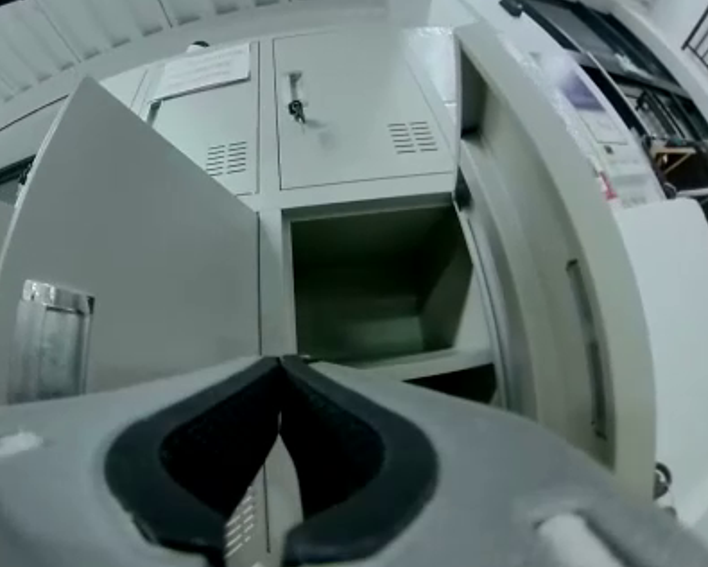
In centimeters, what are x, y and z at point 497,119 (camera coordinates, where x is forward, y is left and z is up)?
(18.6, -12.0, 12.0)

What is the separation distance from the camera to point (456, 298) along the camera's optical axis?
505mm

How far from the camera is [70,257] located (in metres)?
0.10

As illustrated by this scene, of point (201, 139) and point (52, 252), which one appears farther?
point (201, 139)

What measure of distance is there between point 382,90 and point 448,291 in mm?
384

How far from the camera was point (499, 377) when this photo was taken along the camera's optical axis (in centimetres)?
32.7

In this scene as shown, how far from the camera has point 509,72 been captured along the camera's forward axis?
4.76 inches

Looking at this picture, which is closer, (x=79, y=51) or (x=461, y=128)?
(x=461, y=128)

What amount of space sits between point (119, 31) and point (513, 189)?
2.06 meters

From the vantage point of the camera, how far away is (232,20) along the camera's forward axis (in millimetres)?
936

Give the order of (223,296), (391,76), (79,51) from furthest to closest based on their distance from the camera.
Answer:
(79,51), (391,76), (223,296)

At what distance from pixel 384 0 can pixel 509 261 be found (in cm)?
165.7

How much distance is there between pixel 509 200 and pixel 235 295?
0.894ft

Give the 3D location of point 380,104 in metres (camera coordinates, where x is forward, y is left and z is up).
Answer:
(0.393, -0.058, 0.289)

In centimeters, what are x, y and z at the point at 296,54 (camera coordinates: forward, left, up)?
(41.4, 9.3, 45.7)

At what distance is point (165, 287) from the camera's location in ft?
0.56

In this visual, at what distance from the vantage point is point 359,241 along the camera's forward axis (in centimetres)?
50.2

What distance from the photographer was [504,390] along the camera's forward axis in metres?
0.32

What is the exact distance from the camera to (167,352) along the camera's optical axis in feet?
0.55

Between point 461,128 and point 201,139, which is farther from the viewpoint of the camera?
point 201,139

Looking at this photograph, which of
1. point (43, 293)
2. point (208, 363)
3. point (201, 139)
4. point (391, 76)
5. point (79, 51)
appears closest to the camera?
point (43, 293)

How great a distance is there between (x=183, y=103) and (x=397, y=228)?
18.45 inches

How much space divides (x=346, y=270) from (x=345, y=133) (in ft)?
1.29
